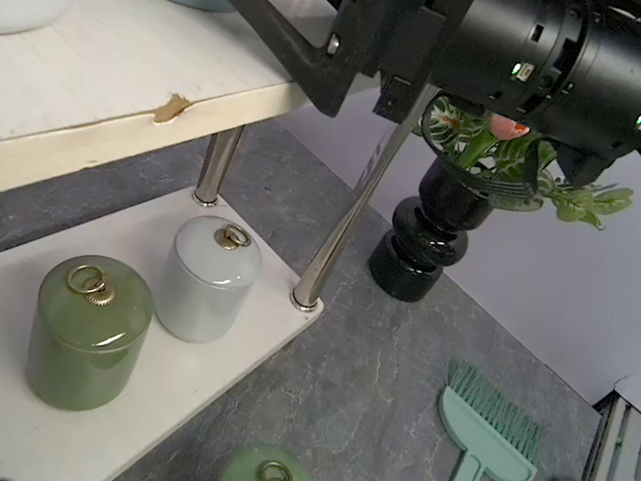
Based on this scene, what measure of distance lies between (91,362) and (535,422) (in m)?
0.56

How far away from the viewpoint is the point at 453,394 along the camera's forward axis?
0.65 m

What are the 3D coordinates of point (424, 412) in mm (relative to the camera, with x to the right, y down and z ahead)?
(111, 177, 618)

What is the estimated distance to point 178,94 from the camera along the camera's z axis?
0.538ft

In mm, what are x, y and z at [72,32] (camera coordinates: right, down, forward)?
(-81, -63, 162)

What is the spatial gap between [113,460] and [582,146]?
334 millimetres

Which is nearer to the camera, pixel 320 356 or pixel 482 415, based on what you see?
pixel 320 356

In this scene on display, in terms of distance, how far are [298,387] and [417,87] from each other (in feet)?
1.32

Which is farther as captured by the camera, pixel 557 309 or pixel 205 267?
pixel 557 309

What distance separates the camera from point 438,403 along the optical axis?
638mm

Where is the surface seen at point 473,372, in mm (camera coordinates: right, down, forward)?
(183, 149, 688)

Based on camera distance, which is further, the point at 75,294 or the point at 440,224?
the point at 440,224

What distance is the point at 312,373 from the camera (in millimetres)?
578

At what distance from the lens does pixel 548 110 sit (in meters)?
0.23

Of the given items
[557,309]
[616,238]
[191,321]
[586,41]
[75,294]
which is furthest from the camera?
[557,309]

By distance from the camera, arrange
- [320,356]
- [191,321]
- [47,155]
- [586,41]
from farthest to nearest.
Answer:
[320,356]
[191,321]
[586,41]
[47,155]

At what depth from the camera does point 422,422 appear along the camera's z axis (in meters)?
0.61

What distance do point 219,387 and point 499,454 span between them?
34.4 cm

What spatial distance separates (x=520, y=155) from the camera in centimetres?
56.3

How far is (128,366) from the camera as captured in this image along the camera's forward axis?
1.185ft

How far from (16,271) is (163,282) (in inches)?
4.89

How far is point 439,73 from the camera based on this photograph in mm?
218

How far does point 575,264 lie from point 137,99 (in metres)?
0.74
